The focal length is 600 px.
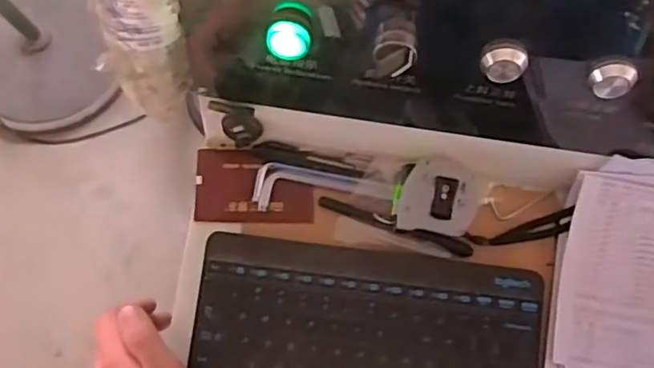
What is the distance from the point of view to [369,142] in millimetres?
521

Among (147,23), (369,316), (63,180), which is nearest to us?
(147,23)

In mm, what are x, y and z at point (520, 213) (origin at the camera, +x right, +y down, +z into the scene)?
(173, 26, 538)

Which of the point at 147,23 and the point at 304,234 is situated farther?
the point at 304,234

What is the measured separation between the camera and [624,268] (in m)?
0.518

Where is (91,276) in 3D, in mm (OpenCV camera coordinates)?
(-524, 206, 1343)

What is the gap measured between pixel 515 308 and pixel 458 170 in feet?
0.410

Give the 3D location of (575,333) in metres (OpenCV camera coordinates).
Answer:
(0.211, 0.127, 0.510)

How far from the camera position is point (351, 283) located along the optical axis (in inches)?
19.70

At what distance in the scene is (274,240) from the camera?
1.708 ft

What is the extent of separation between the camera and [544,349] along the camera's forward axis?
507mm

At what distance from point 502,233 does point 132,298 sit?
3.448ft

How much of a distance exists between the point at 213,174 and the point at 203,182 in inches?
0.42

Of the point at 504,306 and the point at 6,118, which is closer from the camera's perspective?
the point at 504,306

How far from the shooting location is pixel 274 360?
492mm

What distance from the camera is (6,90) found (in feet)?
4.924

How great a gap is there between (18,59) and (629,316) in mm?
1509

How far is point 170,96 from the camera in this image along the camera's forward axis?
0.479 metres

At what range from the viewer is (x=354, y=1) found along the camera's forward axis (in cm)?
38.9

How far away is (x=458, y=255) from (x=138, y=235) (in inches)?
42.38

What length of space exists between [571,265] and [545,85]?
0.793 feet

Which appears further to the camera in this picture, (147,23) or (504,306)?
(504,306)

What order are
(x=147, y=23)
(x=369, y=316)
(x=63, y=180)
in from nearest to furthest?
1. (x=147, y=23)
2. (x=369, y=316)
3. (x=63, y=180)
